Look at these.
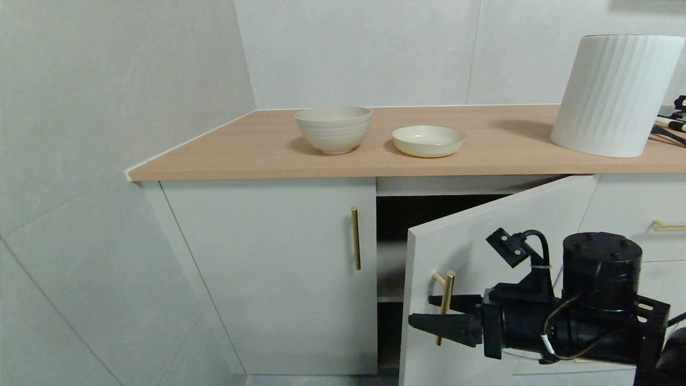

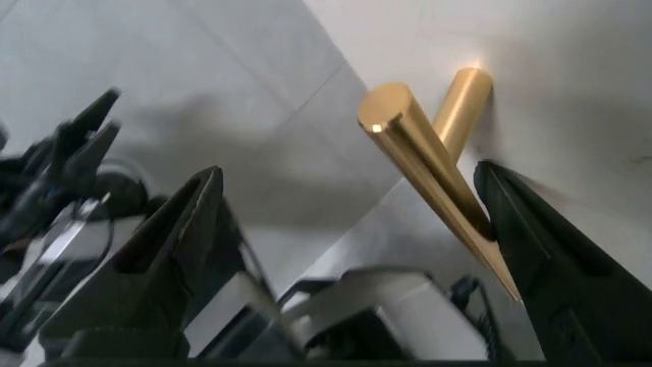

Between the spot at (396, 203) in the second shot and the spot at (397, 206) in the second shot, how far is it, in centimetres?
0.9 cm
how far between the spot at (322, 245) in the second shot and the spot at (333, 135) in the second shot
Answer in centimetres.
36.1 cm
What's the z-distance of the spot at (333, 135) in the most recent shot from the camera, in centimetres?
72.5 cm
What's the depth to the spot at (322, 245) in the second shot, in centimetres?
95.2 cm
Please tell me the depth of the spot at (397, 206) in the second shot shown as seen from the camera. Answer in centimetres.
90.4 cm
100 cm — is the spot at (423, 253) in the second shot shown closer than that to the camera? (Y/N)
Y
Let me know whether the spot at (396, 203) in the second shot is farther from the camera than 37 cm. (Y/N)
Y
